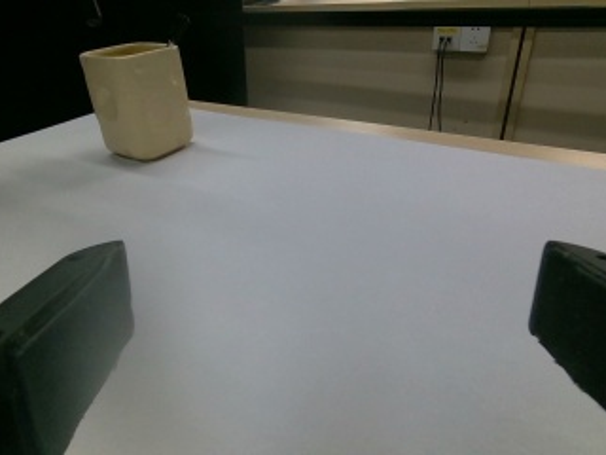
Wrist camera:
From the camera's viewpoint, is pixel <95, 90> closer in than pixel <27, 304>? Answer yes or no.
Answer: no
Which sits closer to the camera, pixel <197, 372> or pixel <593, 88>, in this frame?
Answer: pixel <197, 372>
Which is farther from the spot the photo was taken from, pixel <218, 397> or pixel <419, 215>?
Answer: pixel <419, 215>
I'd like the distance from the camera to pixel <487, 184>. I need it in centimetres.
Answer: approx. 36 cm
In three-dimensional space, how far apart are pixel <197, 372> and pixel <593, 88>? I need it in centimetres.
Answer: approx. 147 cm
